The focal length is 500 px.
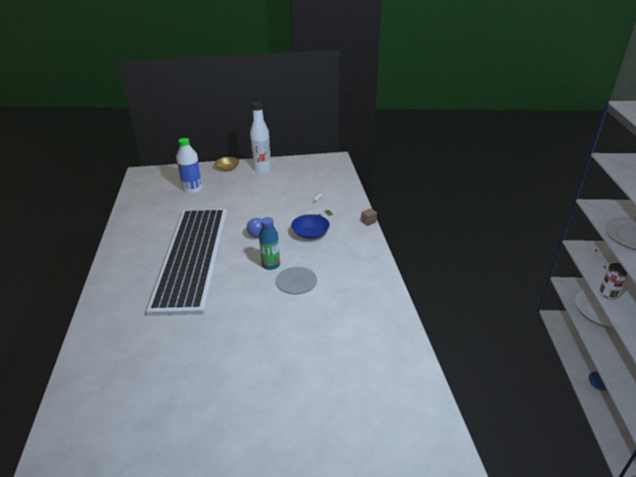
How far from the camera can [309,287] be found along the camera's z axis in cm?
121.0

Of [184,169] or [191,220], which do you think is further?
[184,169]

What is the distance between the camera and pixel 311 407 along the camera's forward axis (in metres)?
0.94

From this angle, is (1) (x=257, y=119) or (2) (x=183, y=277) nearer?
(2) (x=183, y=277)

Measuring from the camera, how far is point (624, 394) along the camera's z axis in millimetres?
1705

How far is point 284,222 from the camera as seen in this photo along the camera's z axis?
1.45 metres

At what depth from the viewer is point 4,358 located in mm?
2140

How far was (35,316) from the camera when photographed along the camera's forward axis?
2.35 m

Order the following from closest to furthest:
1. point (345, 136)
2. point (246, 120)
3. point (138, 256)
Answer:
point (138, 256) < point (246, 120) < point (345, 136)

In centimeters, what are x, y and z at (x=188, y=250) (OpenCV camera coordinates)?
(-34.2, 3.0, 131.9)

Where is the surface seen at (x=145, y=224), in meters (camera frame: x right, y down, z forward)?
(-0.499, -0.040, 1.451)

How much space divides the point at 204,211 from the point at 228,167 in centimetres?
30.5

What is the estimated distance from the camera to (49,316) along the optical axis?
7.701 ft

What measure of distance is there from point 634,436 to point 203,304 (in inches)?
55.52

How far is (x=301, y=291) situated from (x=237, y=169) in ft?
2.24

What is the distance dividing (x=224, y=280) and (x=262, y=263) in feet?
0.34

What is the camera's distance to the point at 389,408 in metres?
0.93
